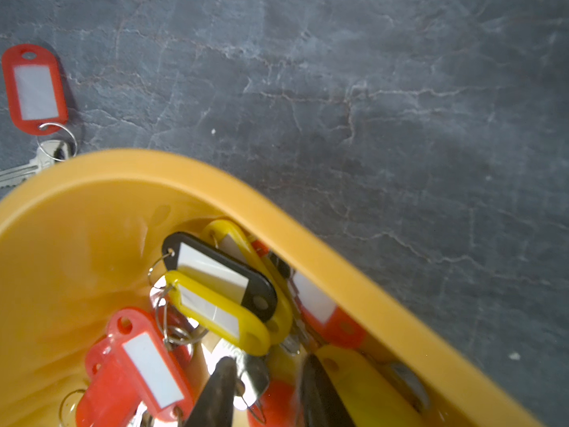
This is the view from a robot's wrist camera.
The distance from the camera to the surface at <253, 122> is 11 cm.
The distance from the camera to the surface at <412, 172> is 10 cm.
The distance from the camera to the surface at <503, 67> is 10 cm.
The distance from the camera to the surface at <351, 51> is 11 cm.
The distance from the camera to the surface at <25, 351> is 8 cm.
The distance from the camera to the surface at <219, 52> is 12 cm.
